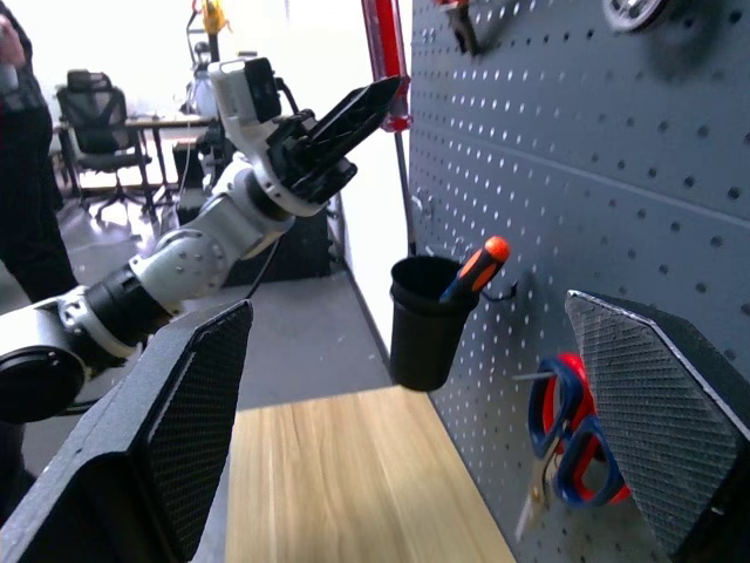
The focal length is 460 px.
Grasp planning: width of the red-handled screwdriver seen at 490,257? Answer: about 24 millimetres
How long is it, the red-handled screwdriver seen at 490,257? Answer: about 67 millimetres
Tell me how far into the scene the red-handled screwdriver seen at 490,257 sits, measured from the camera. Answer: about 370 millimetres
